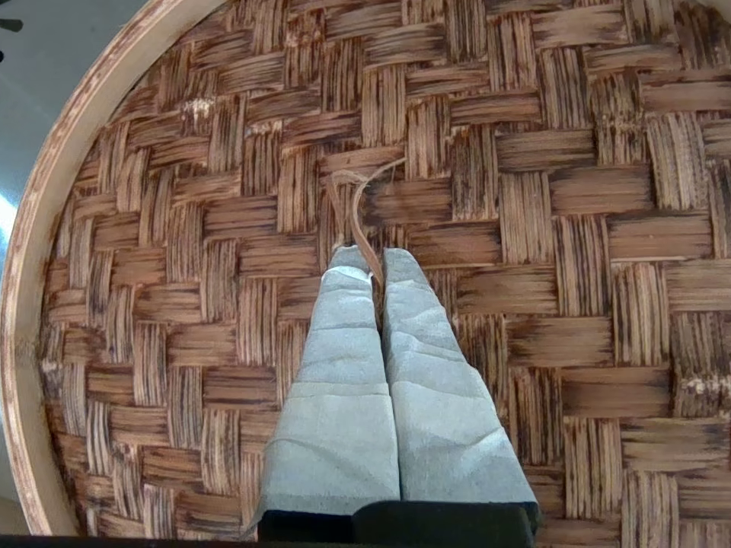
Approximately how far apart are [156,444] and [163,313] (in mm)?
43

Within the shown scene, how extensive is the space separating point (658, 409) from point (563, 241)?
0.161 feet

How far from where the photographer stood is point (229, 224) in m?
0.16

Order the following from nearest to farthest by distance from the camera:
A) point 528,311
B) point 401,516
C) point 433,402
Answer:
point 401,516
point 433,402
point 528,311

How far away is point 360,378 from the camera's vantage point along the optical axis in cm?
9.0

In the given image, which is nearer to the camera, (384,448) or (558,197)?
(384,448)

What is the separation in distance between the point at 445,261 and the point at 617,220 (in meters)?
0.05

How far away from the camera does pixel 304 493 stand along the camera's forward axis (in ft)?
0.23

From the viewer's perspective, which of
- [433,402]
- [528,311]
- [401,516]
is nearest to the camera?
[401,516]

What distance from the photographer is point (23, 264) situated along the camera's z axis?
173 mm

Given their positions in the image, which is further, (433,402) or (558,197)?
(558,197)

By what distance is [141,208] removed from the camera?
0.17m

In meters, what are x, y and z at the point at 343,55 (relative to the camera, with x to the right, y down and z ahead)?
(-0.008, -0.072, 0.163)

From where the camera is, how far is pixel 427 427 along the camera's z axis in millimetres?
82

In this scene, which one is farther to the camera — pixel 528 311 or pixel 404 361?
pixel 528 311

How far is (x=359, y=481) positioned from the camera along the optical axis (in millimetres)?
71

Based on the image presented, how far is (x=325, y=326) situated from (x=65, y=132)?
0.14m

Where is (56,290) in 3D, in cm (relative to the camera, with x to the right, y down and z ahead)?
(-11.4, 0.6, 17.6)

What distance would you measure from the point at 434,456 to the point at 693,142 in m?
0.12

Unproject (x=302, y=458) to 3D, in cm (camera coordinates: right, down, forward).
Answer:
(-1.0, 2.8, 7.4)

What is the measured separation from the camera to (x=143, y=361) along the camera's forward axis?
0.16 meters

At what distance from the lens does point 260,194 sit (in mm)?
163
